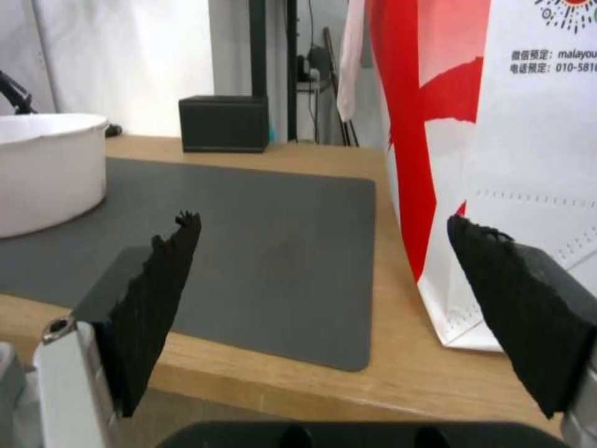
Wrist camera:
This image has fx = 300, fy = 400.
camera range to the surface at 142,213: 40.4 cm
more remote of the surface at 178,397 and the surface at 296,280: The surface at 296,280
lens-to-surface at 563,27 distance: 16.6 cm
